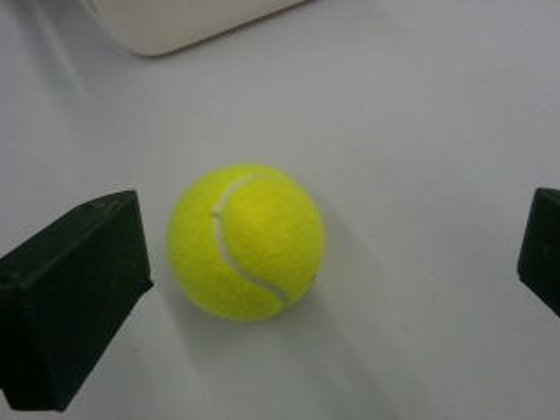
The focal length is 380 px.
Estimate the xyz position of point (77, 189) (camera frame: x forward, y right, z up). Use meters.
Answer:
(0.233, -0.119, 0.012)

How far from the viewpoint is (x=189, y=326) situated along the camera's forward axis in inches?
7.19

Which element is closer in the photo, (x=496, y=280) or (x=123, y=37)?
(x=496, y=280)

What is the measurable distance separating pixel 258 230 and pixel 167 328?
0.080m

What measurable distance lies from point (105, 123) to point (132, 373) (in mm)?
169

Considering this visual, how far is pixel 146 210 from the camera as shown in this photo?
222 millimetres

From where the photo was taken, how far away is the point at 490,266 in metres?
0.190

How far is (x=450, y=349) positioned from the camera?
168 mm

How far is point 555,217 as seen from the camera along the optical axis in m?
0.075

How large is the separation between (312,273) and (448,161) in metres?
0.133

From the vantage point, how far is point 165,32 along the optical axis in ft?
0.926

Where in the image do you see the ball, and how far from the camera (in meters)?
(247, 240), 0.137 meters

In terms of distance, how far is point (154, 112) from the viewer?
26.8 cm

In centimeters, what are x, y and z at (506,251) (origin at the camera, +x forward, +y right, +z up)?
(19.5, 12.1, -2.2)

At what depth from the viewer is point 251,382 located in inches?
6.56

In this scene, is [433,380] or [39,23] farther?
[39,23]

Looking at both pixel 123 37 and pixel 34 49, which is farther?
pixel 34 49

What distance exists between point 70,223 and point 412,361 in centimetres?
15.0
